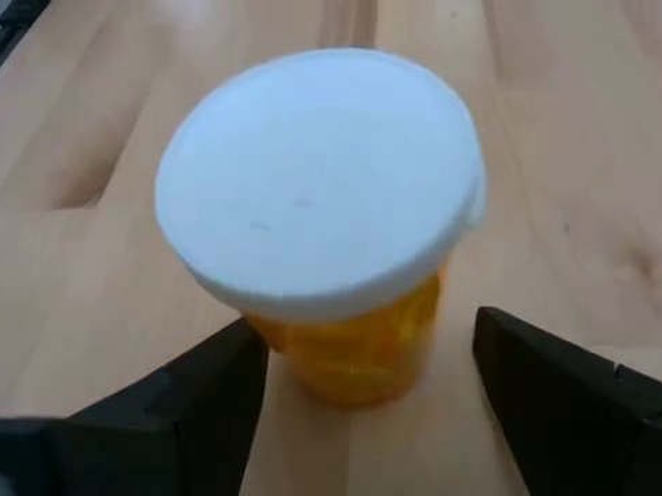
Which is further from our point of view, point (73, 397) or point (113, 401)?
point (73, 397)

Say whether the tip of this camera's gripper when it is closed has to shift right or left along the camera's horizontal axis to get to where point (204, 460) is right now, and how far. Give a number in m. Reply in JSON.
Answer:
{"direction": "left", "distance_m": 0.029}

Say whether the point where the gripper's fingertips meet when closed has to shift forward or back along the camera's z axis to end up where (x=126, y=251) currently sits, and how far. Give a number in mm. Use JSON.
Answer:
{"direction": "forward", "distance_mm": 19}

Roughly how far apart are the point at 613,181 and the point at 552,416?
70 millimetres

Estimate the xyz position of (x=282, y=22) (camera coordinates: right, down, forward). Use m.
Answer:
(-0.019, -0.088, 0.174)

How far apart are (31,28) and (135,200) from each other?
0.130 metres

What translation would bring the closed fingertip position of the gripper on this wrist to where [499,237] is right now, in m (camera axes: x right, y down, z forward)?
(0.032, -0.022, 0.003)

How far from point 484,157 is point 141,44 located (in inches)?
5.72

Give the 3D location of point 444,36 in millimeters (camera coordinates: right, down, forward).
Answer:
(39, -73, 153)

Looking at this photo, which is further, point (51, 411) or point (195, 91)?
point (195, 91)

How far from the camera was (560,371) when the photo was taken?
7.3 centimetres

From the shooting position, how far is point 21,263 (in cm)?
13.1

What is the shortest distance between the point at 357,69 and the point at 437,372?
6.6cm

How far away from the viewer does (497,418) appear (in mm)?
94

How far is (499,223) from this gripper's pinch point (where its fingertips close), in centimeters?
4.2

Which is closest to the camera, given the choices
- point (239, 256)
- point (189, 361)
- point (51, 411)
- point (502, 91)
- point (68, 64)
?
point (239, 256)

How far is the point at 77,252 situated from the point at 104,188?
0.079 feet

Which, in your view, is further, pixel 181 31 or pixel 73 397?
pixel 181 31

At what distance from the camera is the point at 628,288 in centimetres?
10.1

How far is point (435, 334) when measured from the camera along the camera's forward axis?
0.336 feet

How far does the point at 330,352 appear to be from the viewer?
0.236ft

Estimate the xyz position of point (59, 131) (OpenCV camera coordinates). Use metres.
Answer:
(-0.098, -0.042, 0.160)

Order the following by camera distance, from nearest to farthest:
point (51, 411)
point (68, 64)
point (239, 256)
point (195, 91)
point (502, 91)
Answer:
point (239, 256) → point (51, 411) → point (502, 91) → point (195, 91) → point (68, 64)

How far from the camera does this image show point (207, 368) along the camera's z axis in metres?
0.073

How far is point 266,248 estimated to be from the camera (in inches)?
2.12

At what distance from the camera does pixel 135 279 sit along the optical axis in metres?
0.122
